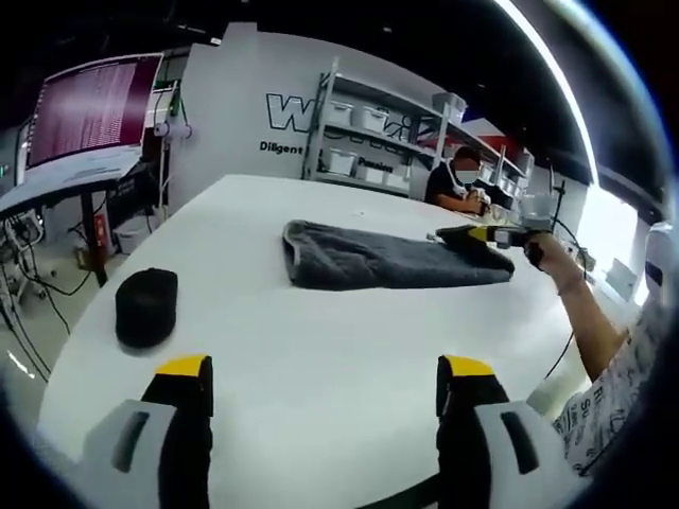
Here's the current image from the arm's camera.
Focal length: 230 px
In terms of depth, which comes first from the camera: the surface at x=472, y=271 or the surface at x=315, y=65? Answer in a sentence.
The surface at x=472, y=271 is nearer.

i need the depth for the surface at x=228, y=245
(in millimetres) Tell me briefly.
Looks like 317 millimeters.

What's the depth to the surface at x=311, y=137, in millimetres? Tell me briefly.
Approximately 2459 millimeters.

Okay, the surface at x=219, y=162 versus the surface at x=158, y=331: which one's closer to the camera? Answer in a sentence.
The surface at x=158, y=331 is nearer the lens.

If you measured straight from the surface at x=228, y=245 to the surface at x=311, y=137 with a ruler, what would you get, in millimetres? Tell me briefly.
About 2585 millimeters.

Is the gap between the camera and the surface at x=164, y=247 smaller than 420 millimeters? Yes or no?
yes

